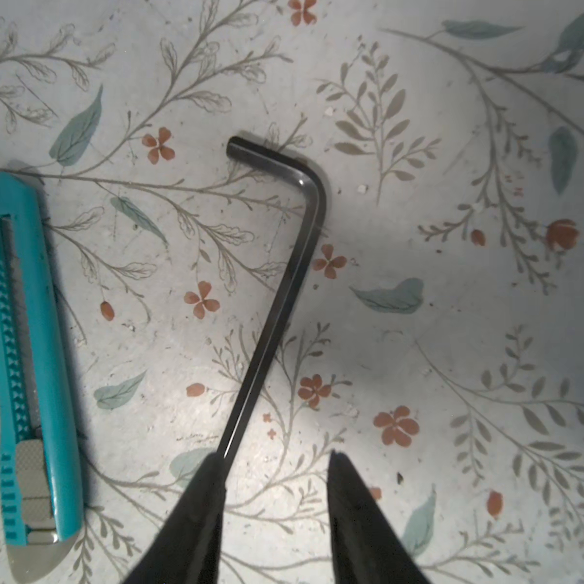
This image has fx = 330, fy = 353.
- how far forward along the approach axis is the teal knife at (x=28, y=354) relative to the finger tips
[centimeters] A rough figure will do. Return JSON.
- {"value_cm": 5}
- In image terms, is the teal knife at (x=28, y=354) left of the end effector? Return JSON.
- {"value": true}
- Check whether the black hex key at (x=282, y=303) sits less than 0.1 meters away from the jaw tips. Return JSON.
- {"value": true}
